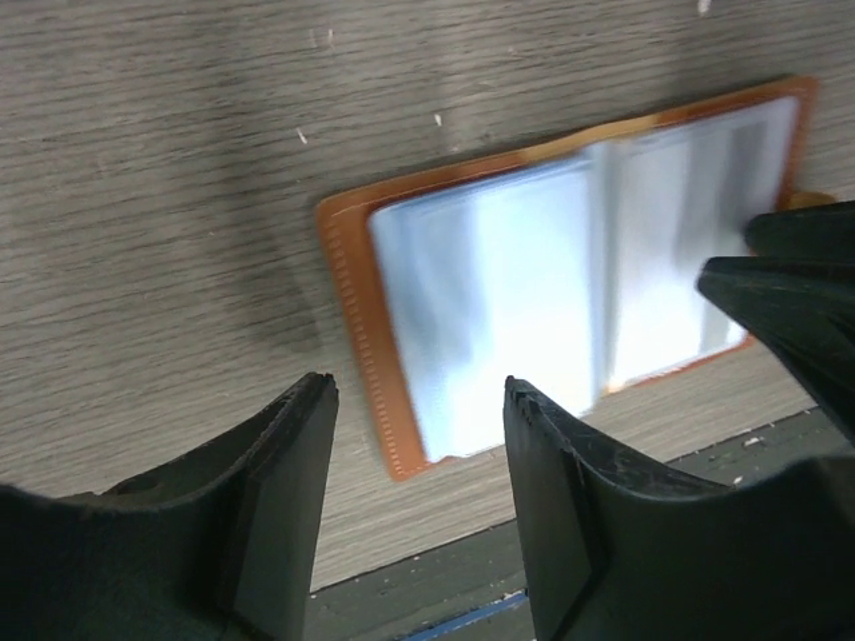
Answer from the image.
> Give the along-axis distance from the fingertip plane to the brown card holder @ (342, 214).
around 27 mm
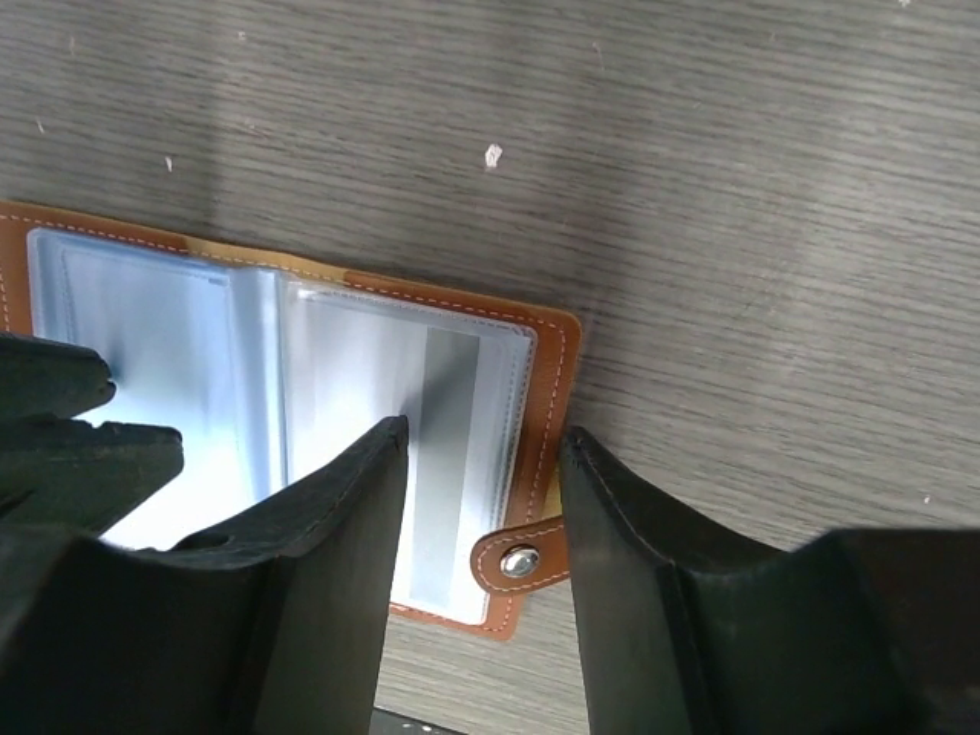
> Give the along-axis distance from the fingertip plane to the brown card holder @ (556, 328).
around 17 mm
